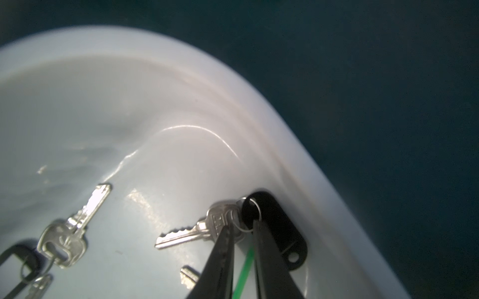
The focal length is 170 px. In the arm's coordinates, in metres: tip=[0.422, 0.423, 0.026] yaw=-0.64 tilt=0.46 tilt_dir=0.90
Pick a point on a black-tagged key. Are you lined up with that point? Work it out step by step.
Black-tagged key: pixel (290, 241)
Going straight down, the gripper lands at: (247, 240)
Offset right in the image ≈ 0.022 m
Offset up in the image ≈ 0.004 m
Image right, in the arm's axes = (cos(yaw), sin(yaw)) = (cos(-0.64), sin(-0.64)) = (0.802, -0.597)
Image up, in the arm's axes = (-sin(yaw), cos(yaw)) = (0.597, 0.802)
Move = offset right × image right + offset up × image up = 0.022 × (0.802, -0.597) + 0.004 × (0.597, 0.802) = (0.020, -0.010) m
Target = tip + move = (0.422, 0.423) + (0.020, -0.010) = (0.442, 0.413) m
Length of the move = √(0.020² + (-0.010)²) = 0.022 m
Lined up (within 0.02 m)? 0.022 ≥ 0.02, so no
